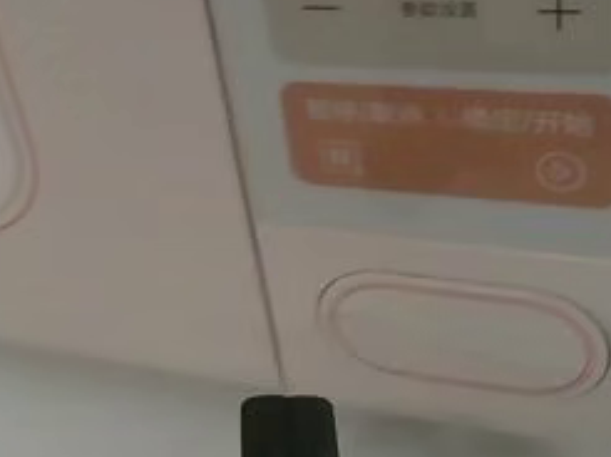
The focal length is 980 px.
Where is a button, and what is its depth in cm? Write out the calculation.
Position in the image: (463, 331)
Endpoints: (322, 314), (604, 353)
Apparent span = √((604 - 322)² + (353 - 314)²) = 285 px
Physical span ≈ 5.6 cm
Distance = focal length × physical span / apparent span = 980 × 5.6 / 285 = 19.3 cm
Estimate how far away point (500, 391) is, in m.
0.20
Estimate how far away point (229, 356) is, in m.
0.22
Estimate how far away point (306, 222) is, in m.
0.19
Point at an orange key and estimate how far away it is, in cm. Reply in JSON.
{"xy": [448, 147], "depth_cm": 17.2}
